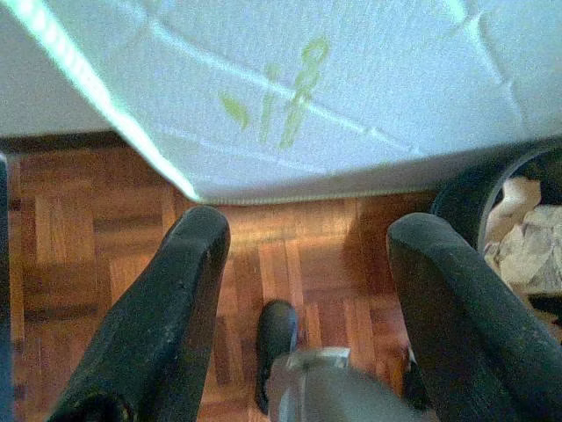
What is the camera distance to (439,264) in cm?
7.4

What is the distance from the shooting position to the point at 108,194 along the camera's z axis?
0.666 meters

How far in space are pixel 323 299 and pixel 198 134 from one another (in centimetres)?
47.3

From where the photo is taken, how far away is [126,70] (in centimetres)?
20.4

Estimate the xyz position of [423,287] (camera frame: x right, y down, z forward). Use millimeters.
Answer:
(33, 18, 80)

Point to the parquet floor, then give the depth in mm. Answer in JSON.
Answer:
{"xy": [96, 228], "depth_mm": 658}

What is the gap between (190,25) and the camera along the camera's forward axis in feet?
0.556

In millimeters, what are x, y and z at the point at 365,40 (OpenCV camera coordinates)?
(48, -92, 193)

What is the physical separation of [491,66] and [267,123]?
16.2 cm

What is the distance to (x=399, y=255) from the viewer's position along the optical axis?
97 millimetres

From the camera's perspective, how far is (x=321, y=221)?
2.299 ft

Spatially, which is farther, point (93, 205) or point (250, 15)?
point (93, 205)

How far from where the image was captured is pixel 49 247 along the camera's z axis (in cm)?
64.9

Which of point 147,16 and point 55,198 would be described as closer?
point 147,16

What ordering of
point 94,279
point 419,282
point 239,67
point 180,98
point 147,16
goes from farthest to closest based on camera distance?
1. point 94,279
2. point 180,98
3. point 239,67
4. point 147,16
5. point 419,282

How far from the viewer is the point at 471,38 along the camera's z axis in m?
0.200

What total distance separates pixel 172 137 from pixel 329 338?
1.693 ft

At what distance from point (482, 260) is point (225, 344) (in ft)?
2.113
